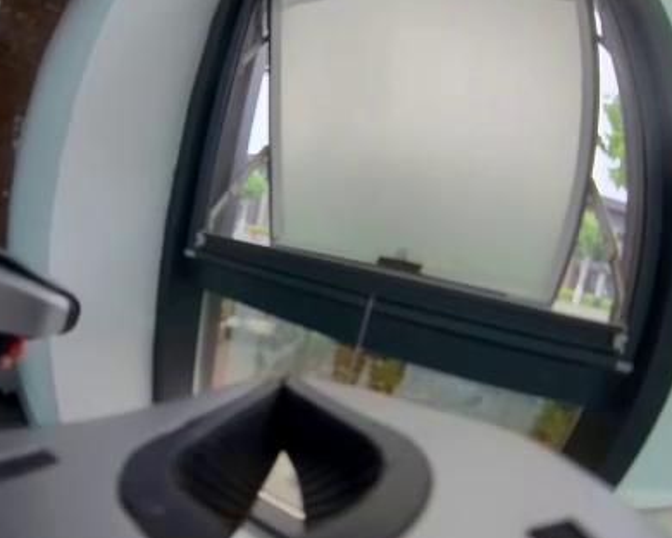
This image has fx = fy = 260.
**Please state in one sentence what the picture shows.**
The picture shows a wide-angle view of a dark-framed window with a pale panel, seen from behind a grey and black gripper.

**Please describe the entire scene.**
A dark-framed window with a pale, frosted-looking panel is set in a light-coloured wall, and the panel appears to be tilted open. Greenery is visible outside through the gaps at its sides and through the clear glass below. Part of a grey and black gripper occupies the foreground.

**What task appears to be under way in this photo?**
The gripper appears to be positioned near a window, possibly to open or close it, although the exact task is unclear.

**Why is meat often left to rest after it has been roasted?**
Resting allows the juices to redistribute, so that less liquid is lost when the meat is carved.

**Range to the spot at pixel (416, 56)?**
0.510 m.

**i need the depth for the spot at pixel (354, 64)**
0.563 m.

